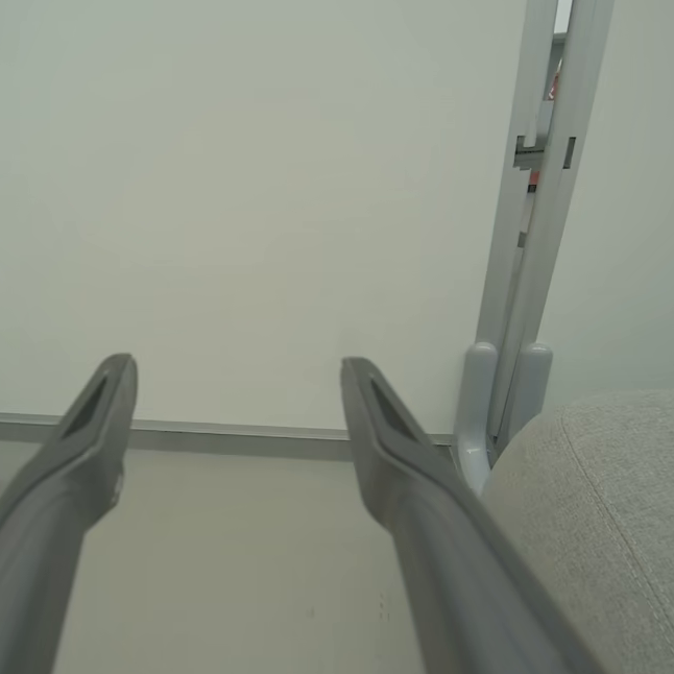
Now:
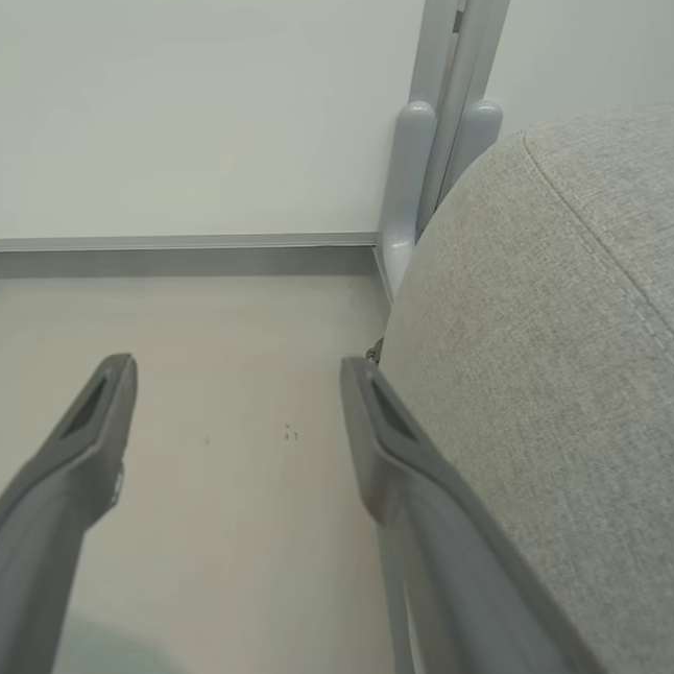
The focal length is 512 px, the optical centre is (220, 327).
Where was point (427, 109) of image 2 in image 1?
[490, 347]
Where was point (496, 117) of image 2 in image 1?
[547, 356]
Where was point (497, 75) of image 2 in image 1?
[545, 326]
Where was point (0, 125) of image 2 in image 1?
[160, 340]
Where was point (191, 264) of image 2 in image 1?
[290, 448]
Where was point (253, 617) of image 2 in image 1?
out of view
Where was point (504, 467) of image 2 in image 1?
hidden
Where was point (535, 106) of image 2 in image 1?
[580, 348]
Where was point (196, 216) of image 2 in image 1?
[301, 413]
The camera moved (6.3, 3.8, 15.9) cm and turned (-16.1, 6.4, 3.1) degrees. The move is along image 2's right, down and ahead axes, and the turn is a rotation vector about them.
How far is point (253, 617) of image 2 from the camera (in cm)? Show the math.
Match in image 1: out of view, so can't triangulate
Depth ≈ 37.2 cm
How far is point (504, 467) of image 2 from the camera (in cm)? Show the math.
Match in image 1: hidden, so can't triangulate
Depth ≈ 17.9 cm
